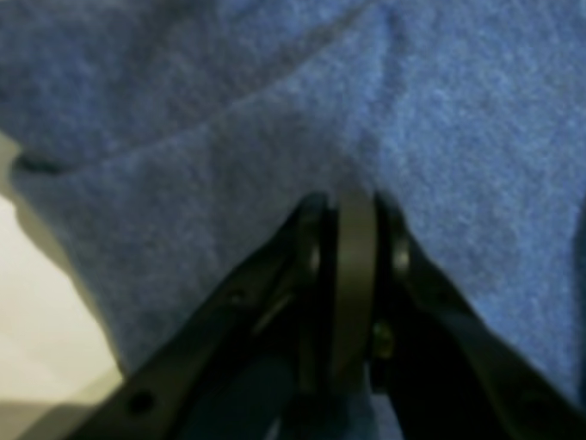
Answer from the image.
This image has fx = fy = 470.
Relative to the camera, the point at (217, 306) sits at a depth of 8 cm.
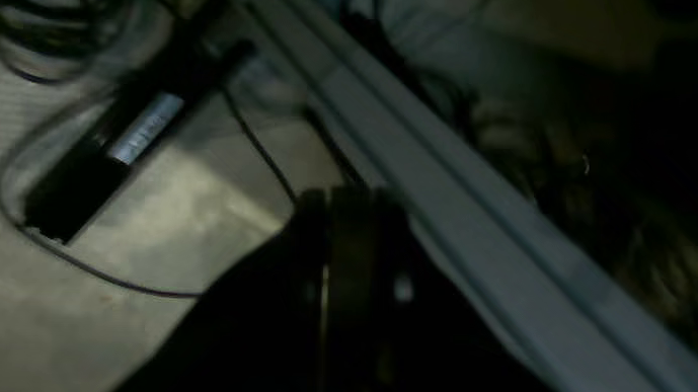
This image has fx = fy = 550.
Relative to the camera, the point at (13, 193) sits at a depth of 27 cm.
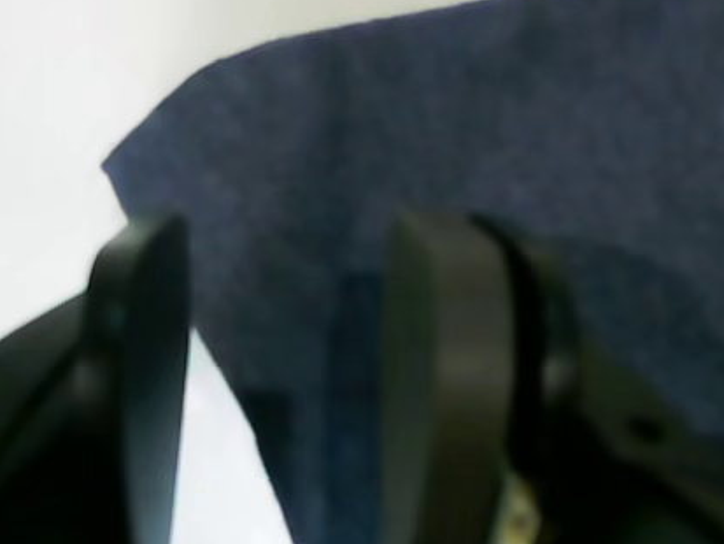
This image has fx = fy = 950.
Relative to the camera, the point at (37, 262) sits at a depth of 18 cm.
